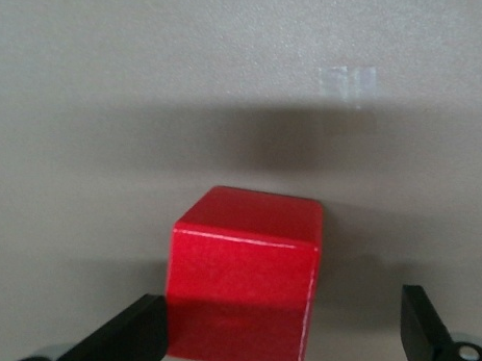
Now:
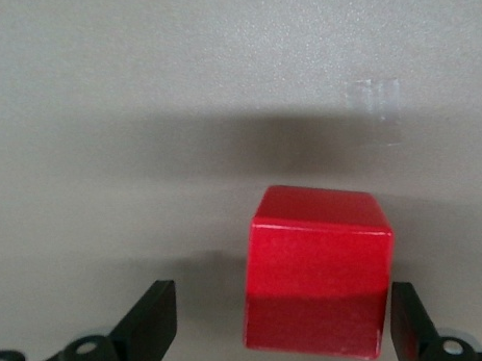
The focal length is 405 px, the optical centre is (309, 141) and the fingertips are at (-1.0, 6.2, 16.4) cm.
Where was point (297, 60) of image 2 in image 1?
[270, 44]
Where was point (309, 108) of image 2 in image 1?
[281, 94]
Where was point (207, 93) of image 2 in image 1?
[176, 75]
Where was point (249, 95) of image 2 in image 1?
[219, 78]
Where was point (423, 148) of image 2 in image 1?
[399, 140]
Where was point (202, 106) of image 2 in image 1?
[171, 89]
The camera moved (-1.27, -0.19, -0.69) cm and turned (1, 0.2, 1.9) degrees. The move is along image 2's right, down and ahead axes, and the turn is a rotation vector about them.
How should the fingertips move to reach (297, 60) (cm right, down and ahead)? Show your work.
Match in image 1: (270, 44)
Lens distortion: small
Without the rotation = (270, 44) rotated by (-1, -0.2, -1.9) degrees = (266, 53)
Shift in x = 266 - 297 = -31 px
Pixels from centre = 266 - 309 = -43 px
Depth = (focal length · move right - pixels from centre · move ahead) / shift = (405 · (-1.27) - (-43) · (-0.69)) / (-31) = (-514.35 - 29.67) / (-31) = -544.02 / (-31) = 17.5 cm
Right of the camera = (x - centre x) · depth / focal length = (297 - 309) · 17.5 / 405 = -0.5 cm
Down from the camera = (y - centre y) · depth / focal length = (60 - 141) · 17.5 / 405 = -3.5 cm
Offset = (right, down, depth) - fingertips = (-0.5, -3.5, 17.5) - (-1.0, 6.2, 16.4) = (0.5, -9.7, 1.1) cm
Between the fingers? no
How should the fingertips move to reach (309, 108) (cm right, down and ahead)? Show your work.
Match in image 1: (281, 94)
Lens distortion: small
Without the rotation = (281, 94) rotated by (-1, -0.2, -1.9) degrees = (278, 102)
Shift in x = 278 - 309 = -31 px
Pixels from centre = 278 - 309 = -31 px
Depth = (focal length · move right - pixels from centre · move ahead) / shift = (405 · (-1.27) - (-31) · (-0.69)) / (-31) = (-514.35 - 21.39) / (-31) = -535.74 / (-31) = 17.3 cm
Right of the camera = (x - centre x) · depth / focal length = (309 - 309) · 17.3 / 405 = 0.0 cm
Down from the camera = (y - centre y) · depth / focal length = (108 - 141) · 17.3 / 405 = -1.4 cm
Offset = (right, down, depth) - fingertips = (0.0, -1.4, 17.3) - (-1.0, 6.2, 16.4) = (1.0, -7.6, 0.9) cm
Between the fingers? no
